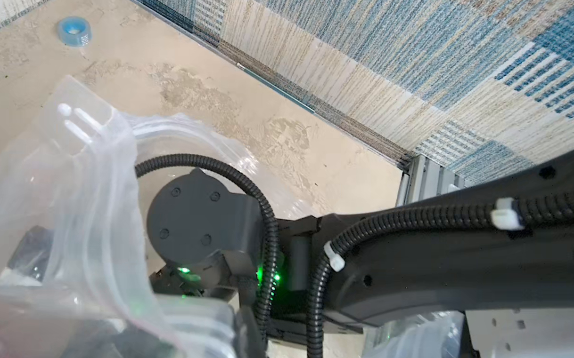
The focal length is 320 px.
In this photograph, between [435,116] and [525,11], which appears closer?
[525,11]

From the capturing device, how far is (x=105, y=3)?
20.99 inches

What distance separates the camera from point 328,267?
7.29 inches

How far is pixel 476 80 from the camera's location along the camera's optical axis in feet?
1.62

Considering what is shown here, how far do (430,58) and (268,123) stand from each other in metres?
0.26

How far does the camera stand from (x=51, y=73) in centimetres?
43.7

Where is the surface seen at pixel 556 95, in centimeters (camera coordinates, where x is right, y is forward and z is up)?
(35.0, 47.4, 10.8)

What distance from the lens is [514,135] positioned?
0.54 meters

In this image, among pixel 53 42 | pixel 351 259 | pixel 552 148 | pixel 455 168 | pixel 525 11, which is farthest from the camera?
pixel 455 168

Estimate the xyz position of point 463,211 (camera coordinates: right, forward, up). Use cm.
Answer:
(7.3, 15.2, -1.2)

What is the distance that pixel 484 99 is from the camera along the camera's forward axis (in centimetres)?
51.3

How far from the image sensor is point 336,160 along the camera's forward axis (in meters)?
0.57

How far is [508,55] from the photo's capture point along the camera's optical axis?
45.4cm

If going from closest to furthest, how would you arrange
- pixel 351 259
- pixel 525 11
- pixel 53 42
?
pixel 351 259, pixel 525 11, pixel 53 42

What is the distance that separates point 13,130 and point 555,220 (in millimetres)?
545

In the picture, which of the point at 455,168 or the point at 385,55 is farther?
the point at 455,168

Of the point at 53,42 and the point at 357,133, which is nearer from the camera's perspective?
the point at 53,42

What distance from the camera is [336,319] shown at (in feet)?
0.63

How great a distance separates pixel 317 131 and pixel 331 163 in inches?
2.47

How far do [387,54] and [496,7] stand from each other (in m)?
0.14

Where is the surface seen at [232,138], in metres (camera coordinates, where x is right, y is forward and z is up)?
(-0.092, 0.506, 0.063)

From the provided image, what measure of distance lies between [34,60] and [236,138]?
34.7cm

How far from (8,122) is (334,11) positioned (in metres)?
0.51
